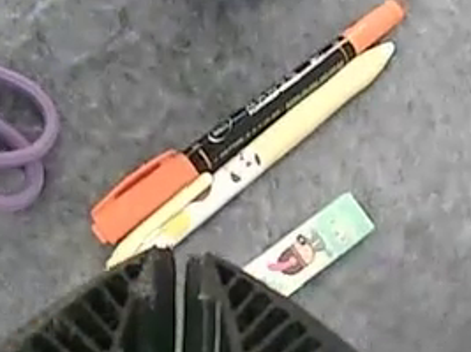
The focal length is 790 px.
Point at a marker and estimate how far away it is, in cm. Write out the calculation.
Pixel: (149, 187)
Edge pixels: (94, 229), (403, 7)
Size in the image = sqrt((403 - 94)^2 + (229 - 7)^2) = 380 px
True size ≈ 14.2 cm
Depth = focal length * true size / size in the image = 790 * 14.2 / 380 = 29.5 cm
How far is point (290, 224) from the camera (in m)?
0.29
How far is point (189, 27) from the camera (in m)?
0.29
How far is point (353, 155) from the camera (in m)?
0.30
